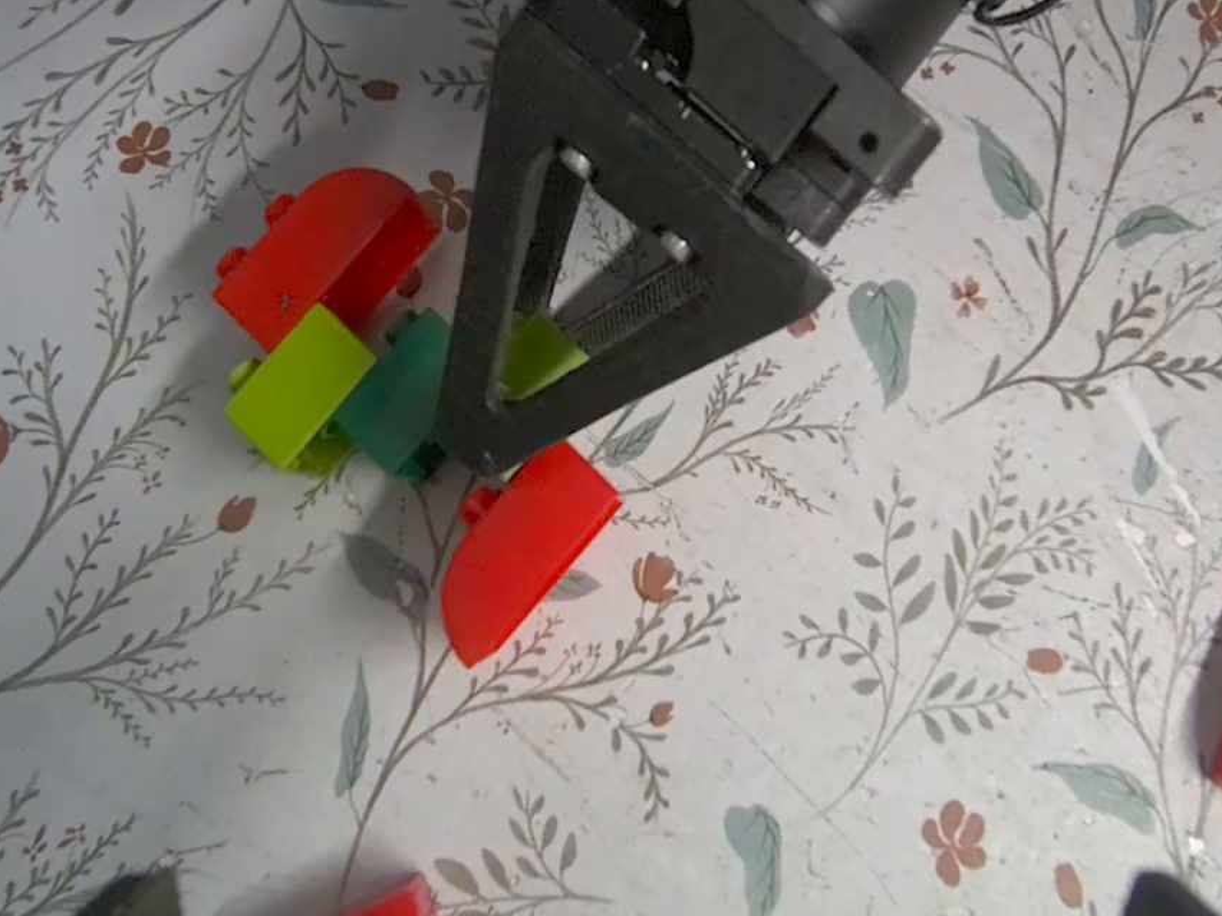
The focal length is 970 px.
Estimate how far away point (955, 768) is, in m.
0.240
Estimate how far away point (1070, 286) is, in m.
0.276
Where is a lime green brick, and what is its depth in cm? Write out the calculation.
Position in the image: (287, 396)
Edge pixels: (258, 448), (362, 343)
Span in pixels = sqrt((362 - 258)^2 + (448 - 343)^2) = 148 px
Real span ≈ 3.2 cm
Depth = focal length * real span / span in pixels = 970 * 3.2 / 148 = 21.0 cm
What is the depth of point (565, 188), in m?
0.192
